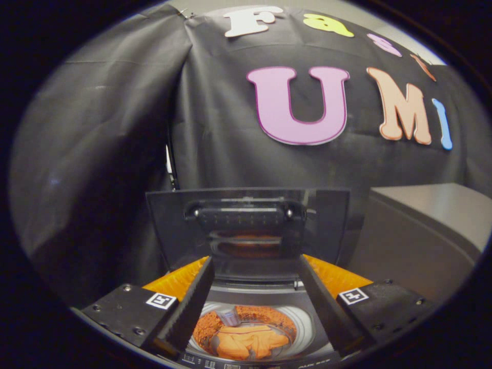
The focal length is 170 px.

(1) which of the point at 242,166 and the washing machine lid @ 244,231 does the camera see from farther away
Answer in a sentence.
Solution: Checking the point at 242,166 against the washing machine lid @ 244,231, the farther from the camera turns out to be the point at 242,166.
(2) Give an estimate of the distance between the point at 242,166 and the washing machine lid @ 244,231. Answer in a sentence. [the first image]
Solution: Taking depth into account, the point at 242,166 and the washing machine lid @ 244,231 are 27.8 centimetres apart.
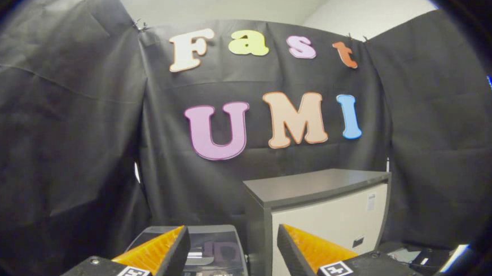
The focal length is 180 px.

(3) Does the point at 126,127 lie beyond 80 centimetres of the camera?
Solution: no
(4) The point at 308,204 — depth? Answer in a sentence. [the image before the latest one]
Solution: The image puts the point at 308,204 at a depth of 24.3 centimetres.
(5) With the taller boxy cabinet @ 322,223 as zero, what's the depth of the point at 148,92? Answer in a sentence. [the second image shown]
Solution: The point at 148,92 sits deeper in the scene than the taller boxy cabinet @ 322,223, by 39.8 centimetres.
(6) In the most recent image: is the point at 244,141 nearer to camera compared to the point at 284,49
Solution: yes
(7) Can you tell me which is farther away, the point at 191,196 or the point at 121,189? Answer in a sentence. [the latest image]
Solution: Of the point at 191,196 and the point at 121,189, the camera is farther from the point at 191,196.
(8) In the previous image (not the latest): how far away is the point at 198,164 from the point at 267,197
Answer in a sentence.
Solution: distance from the point at 267,197 to the point at 198,164 is roughly 26.7 centimetres
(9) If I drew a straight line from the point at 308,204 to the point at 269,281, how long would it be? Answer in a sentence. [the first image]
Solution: A string stretched from the point at 308,204 to the point at 269,281 would measure 19.5 centimetres.
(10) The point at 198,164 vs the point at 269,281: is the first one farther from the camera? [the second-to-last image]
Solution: yes
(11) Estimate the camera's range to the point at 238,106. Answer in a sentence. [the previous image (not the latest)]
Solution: Seen from the camera, the point at 238,106 lies at a depth of 45.7 centimetres.
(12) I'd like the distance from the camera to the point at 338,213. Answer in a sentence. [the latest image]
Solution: The camera is separated from the point at 338,213 by 33.6 centimetres.
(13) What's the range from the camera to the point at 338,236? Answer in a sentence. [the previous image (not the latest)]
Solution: Seen from the camera, the point at 338,236 lies at a depth of 24.6 centimetres.
